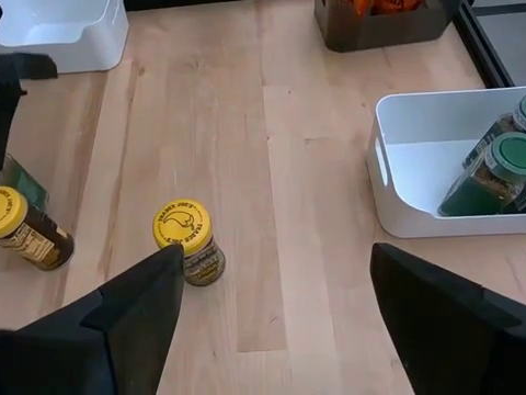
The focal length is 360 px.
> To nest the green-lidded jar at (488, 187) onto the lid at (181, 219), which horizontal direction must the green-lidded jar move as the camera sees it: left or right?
Left.
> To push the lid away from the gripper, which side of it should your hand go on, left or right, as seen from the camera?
Right.
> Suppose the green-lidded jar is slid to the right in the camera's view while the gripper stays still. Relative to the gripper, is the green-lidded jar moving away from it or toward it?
Away from it.
